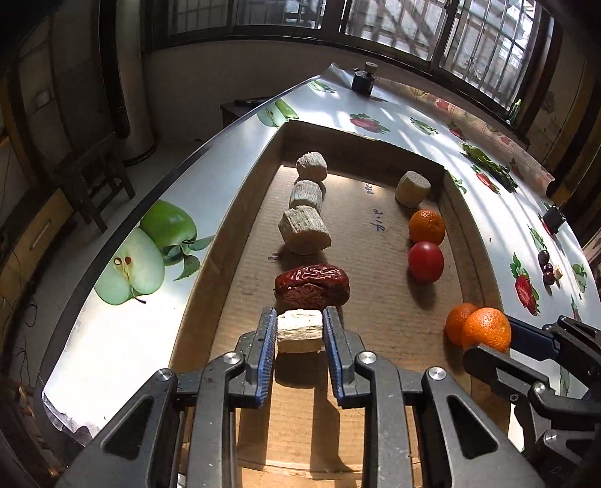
which one is more distant the spot at pixel column 323, row 79 or the spot at pixel column 469, row 367
Answer: The more distant is the spot at pixel column 323, row 79.
Which is closest to the camera between the spot at pixel column 343, row 181 and the spot at pixel column 384, row 333?
Answer: The spot at pixel column 384, row 333 is nearer.
Depth comparison between the spot at pixel column 302, row 270 and the spot at pixel column 429, row 283: which is farther?
Answer: The farther one is the spot at pixel column 429, row 283.
